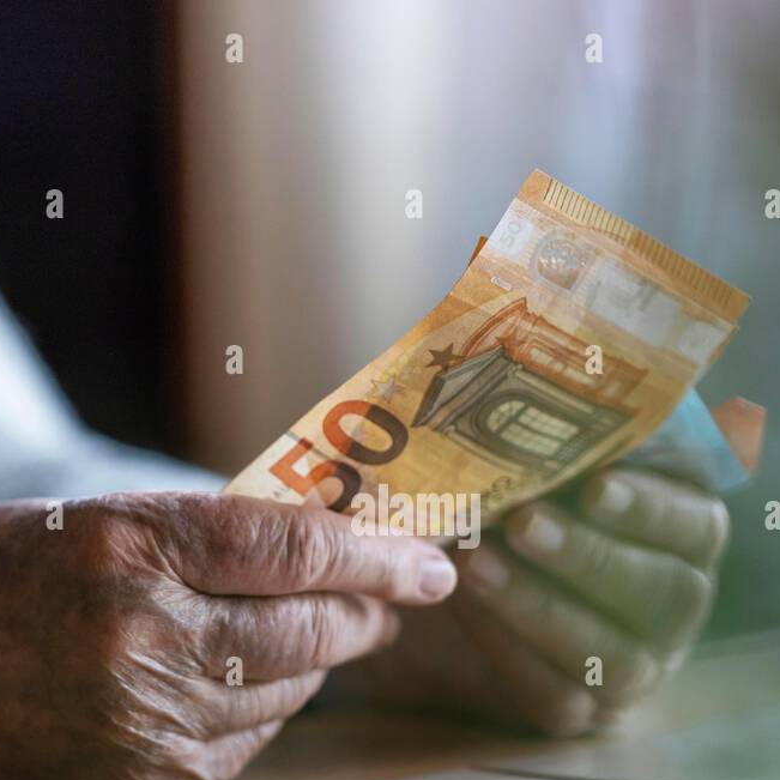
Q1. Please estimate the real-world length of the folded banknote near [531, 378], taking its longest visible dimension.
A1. 6.1 in.

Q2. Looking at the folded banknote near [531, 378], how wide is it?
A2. 2.8 in.

